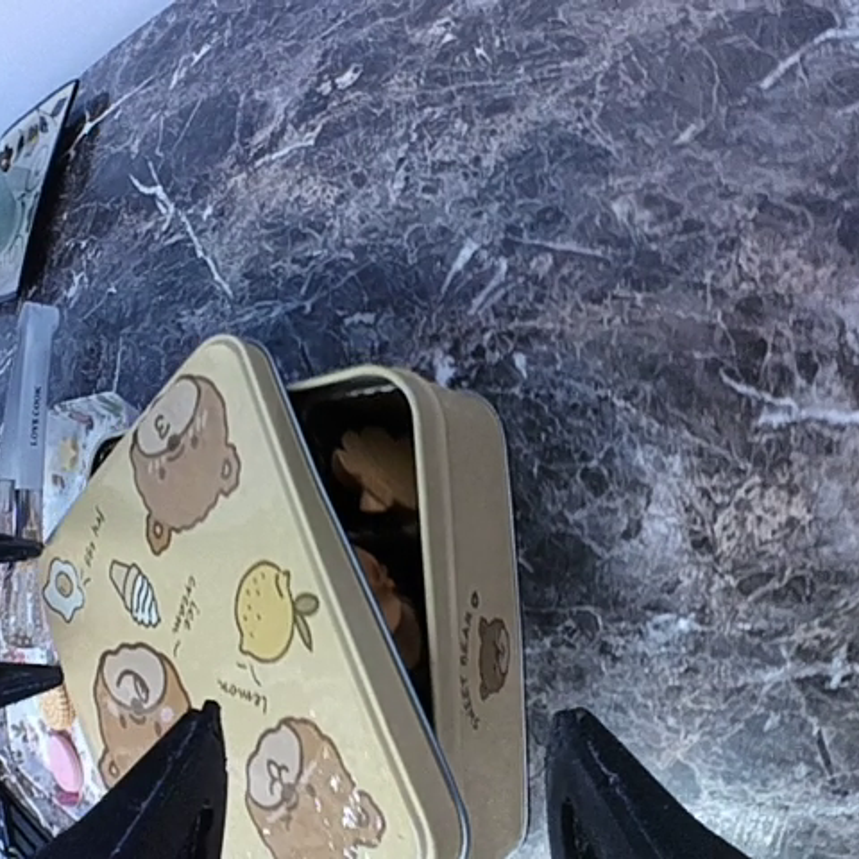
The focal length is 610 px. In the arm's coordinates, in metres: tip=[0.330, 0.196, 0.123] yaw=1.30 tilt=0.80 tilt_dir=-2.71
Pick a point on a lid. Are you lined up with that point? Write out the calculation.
Lid: pixel (204, 550)
Going straight down, the gripper lands at: (580, 627)
Error right in the image ≈ -0.101 m
Error up in the image ≈ 0.027 m
Image right, in the arm's axes = (cos(yaw), sin(yaw)) = (cos(1.30), sin(1.30)) = (0.267, 0.964)
Image up, in the arm's axes = (-sin(yaw), cos(yaw)) = (-0.964, 0.267)
Move = error right · image right + error up · image up = -0.101 · (0.267, 0.964) + 0.027 · (-0.964, 0.267) = (-0.053, -0.090) m
New position = tip + move = (0.330, 0.196) + (-0.053, -0.090) = (0.277, 0.106) m
Distance to move = √((-0.053)² + (-0.090)²) = 0.104 m
Lined up (within 0.02 m)? 0.104 ≥ 0.02, so no
